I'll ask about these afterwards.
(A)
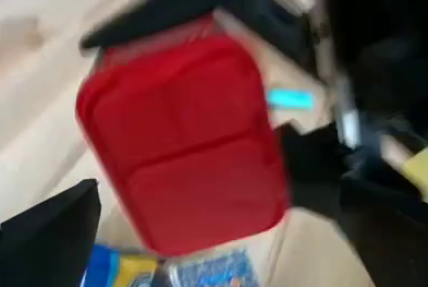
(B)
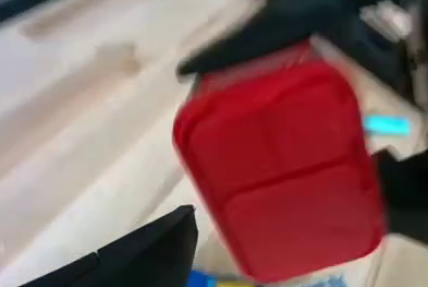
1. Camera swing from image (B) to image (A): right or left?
Right.
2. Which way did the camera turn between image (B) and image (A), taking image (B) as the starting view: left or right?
Right.
